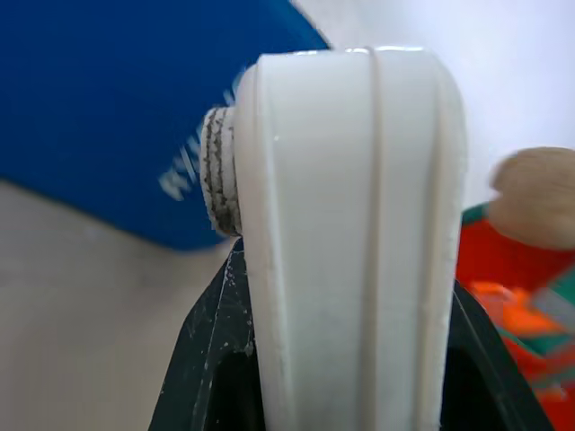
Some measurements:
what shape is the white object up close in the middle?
It's a tall block with rounded corners and a small round knob on one side.
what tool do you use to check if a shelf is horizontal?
A spirit level
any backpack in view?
No, no backpack
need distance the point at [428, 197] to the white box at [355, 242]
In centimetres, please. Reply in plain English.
approx 1.4 cm
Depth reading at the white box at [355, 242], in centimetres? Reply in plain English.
Somewhere near 5.7 cm.
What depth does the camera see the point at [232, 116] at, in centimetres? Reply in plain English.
Close to 6.4 cm.
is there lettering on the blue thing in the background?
Yes, white lettering
